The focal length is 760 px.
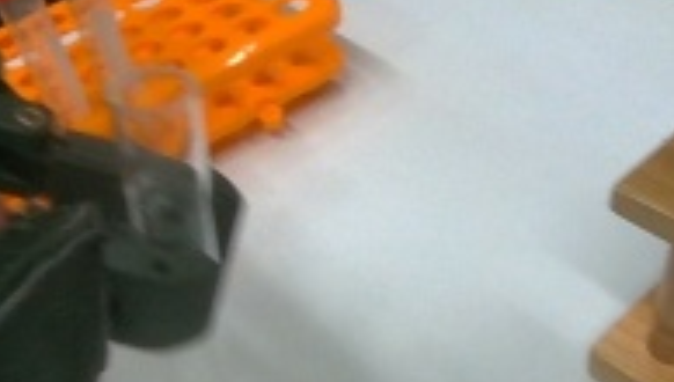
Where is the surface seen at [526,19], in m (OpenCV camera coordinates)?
(0.101, -0.092, 0.404)

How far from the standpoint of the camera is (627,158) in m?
0.314

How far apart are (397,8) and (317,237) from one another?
0.178 m

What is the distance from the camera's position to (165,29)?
0.360 meters

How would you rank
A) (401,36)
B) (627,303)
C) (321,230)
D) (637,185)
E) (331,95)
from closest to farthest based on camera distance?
(637,185) → (627,303) → (321,230) → (331,95) → (401,36)

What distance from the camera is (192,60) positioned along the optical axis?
33.5 centimetres

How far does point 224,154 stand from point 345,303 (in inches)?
4.46

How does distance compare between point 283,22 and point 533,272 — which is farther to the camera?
point 283,22

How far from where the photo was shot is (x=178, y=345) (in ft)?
0.472

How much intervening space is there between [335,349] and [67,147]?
0.134 meters

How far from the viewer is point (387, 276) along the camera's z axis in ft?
0.947

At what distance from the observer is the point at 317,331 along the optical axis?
0.275 m

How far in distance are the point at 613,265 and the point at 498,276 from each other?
0.136ft

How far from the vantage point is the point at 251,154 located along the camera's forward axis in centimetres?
35.7

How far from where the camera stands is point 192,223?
0.139 meters

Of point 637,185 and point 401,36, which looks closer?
point 637,185

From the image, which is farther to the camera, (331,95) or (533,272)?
(331,95)

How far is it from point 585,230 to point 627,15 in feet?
0.511

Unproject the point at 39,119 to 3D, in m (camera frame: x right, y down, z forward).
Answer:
(-0.063, -0.015, 0.161)

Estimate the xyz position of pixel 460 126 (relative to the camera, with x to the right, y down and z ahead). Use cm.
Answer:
(5.7, -2.9, 34.7)

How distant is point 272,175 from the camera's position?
343 mm

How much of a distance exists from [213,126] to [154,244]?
0.213m

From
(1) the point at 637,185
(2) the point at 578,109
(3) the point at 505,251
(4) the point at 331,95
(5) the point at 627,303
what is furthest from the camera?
(4) the point at 331,95
